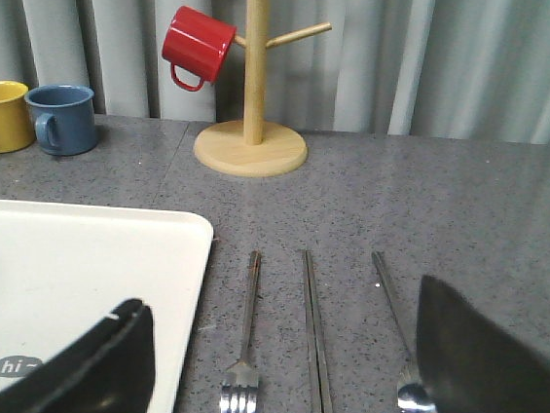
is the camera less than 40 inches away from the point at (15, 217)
yep
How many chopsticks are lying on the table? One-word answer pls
Two
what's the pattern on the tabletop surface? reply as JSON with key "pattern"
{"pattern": "speckled"}
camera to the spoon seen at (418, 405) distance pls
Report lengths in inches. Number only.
12.9
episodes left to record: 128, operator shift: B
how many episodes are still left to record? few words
128 episodes left
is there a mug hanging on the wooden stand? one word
Yes
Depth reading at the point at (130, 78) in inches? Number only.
26.7
